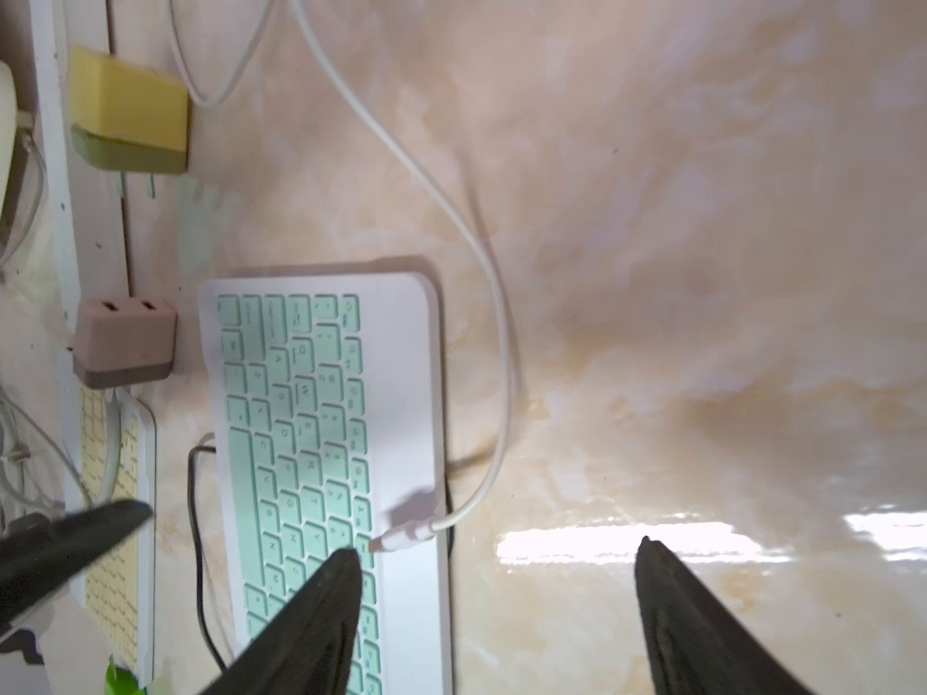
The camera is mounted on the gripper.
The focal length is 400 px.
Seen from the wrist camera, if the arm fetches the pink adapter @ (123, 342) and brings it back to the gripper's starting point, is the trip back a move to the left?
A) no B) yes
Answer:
A
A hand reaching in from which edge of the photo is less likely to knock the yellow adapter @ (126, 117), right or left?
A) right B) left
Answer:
A
